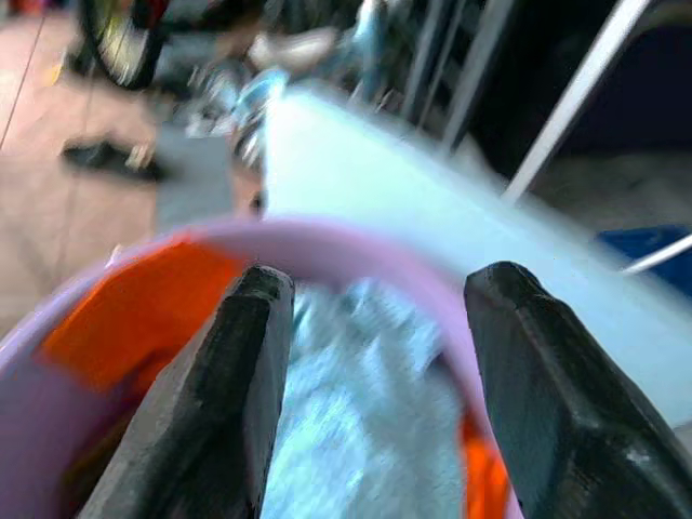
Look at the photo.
How far off is point (281, 205) from whoever took this picture?

roughly 40.1 cm

For this image, determine the depth of point (69, 240).

roughly 97.4 cm

From this vantage point, how far off is point (151, 176)?

roughly 107.4 cm

Say the depth of point (335, 67).

roughly 114.4 cm

Please compare point (235, 173) and point (355, 383) and say which is nearer to the camera.

point (355, 383)

Along the viewing direction, how far away is point (287, 452)?

roughly 26.0 cm

Using depth, how far is point (287, 452) from point (281, 205)?

roughly 21.6 cm

I'm wondering how far point (151, 176) is from point (355, 383).

roughly 96.6 cm

